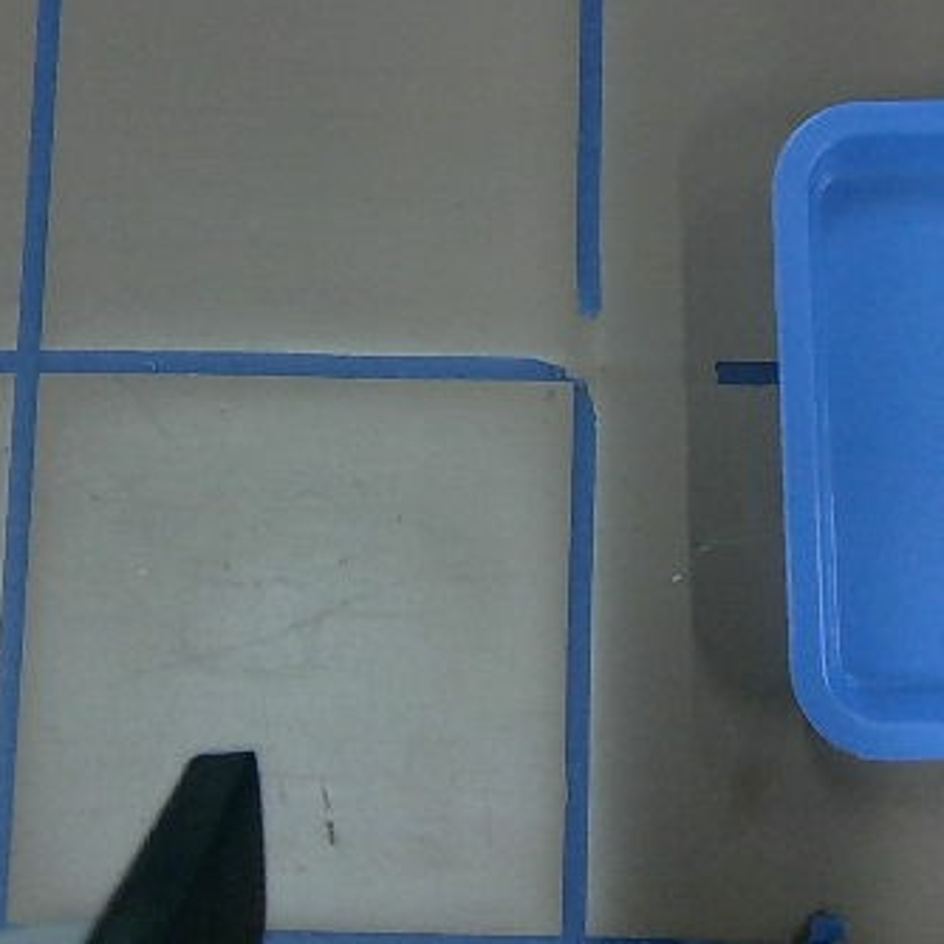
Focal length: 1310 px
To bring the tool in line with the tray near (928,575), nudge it right.
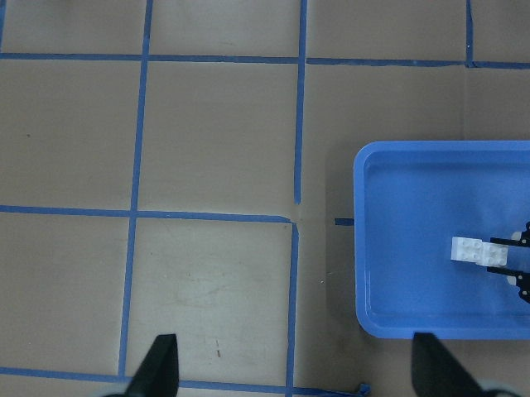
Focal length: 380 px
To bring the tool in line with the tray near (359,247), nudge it right.
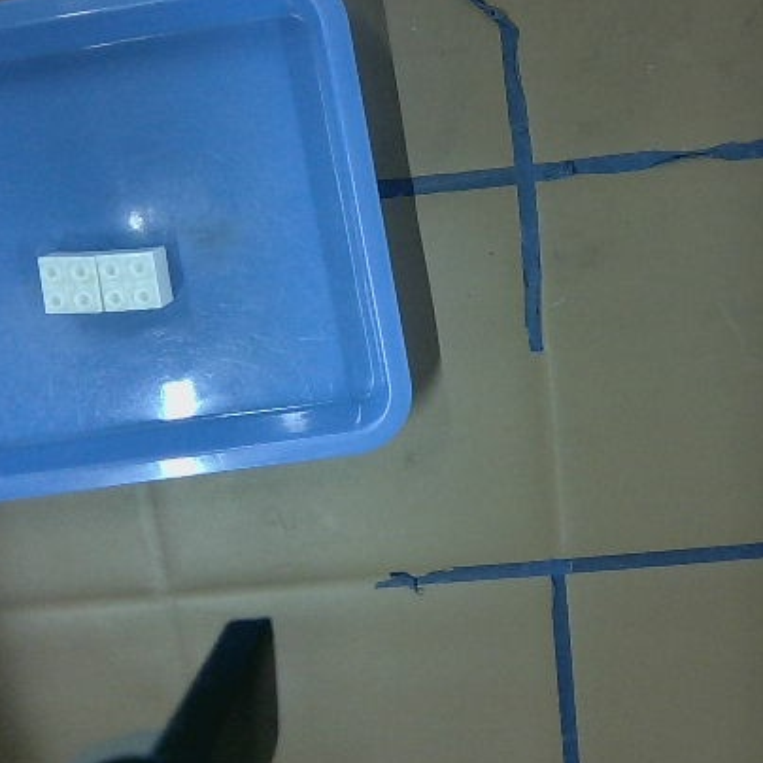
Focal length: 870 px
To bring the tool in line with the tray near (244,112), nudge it left.
